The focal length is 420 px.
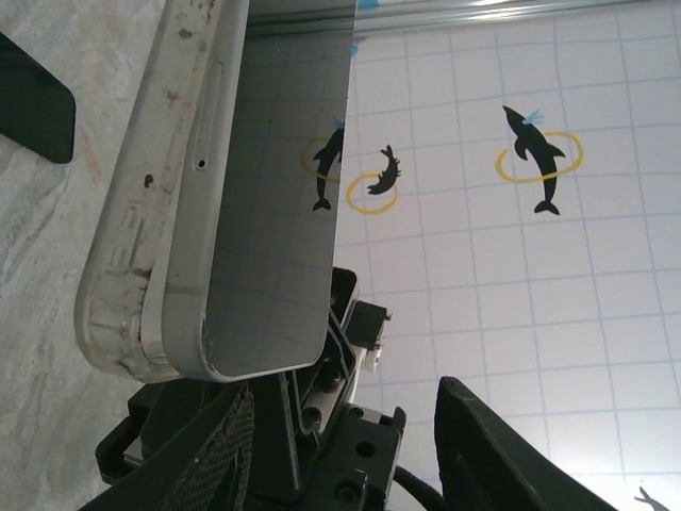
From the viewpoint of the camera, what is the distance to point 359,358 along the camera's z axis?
0.202 metres

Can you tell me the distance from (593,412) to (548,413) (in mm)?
63

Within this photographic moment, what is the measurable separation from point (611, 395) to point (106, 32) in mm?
809

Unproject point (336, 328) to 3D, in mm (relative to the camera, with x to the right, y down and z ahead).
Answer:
(-1, 26, 153)

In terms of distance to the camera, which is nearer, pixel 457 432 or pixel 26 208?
pixel 457 432

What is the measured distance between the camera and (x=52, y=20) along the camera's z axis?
384 millimetres

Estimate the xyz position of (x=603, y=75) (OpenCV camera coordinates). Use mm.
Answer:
(424, -292, 661)

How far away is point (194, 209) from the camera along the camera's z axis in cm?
6.8

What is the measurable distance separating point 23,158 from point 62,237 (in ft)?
0.243

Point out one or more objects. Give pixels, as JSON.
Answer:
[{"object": "phone", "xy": [278, 192]}]

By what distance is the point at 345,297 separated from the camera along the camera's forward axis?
21.0 cm

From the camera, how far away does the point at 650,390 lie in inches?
23.38

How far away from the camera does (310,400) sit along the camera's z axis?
0.146 m

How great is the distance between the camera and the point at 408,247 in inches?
25.39

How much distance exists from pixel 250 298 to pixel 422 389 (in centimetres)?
55.1

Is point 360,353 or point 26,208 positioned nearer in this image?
point 360,353

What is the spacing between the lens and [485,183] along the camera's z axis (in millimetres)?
651
